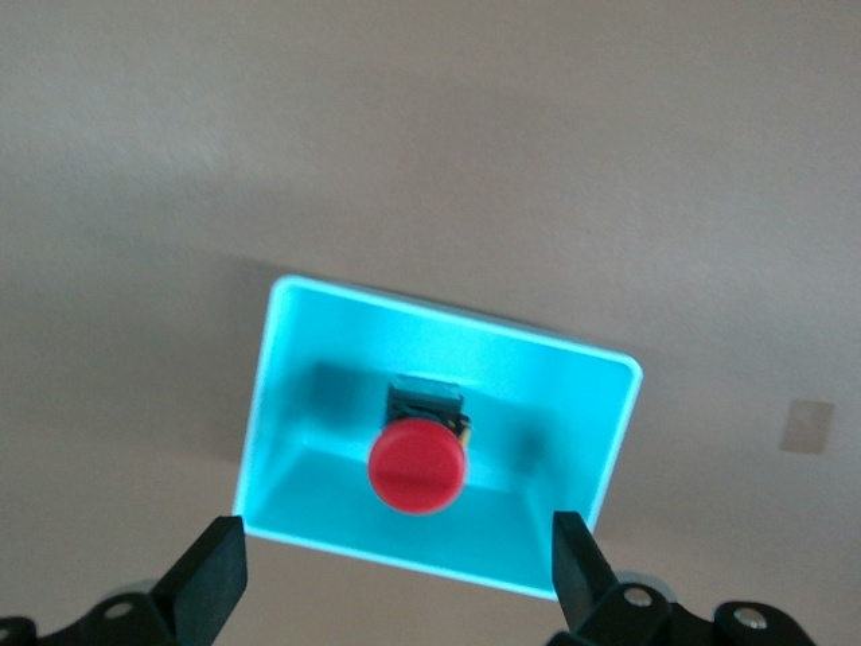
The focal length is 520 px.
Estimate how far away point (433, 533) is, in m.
0.236
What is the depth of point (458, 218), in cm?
25.4
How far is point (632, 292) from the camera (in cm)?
26.1
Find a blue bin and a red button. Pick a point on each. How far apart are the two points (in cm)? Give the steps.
Blue bin: pixel (548, 400), depth ≈ 27.0 cm
Red button: pixel (417, 463), depth ≈ 19.5 cm
Offset in the image plane ≈ 6.6 cm
Depth offset = 27.0 - 19.5 = 7.5 cm
Straight-line distance = √(offset in the image plane² + depth offset²) = √(6.6² + 7.5²) = 10.0 cm
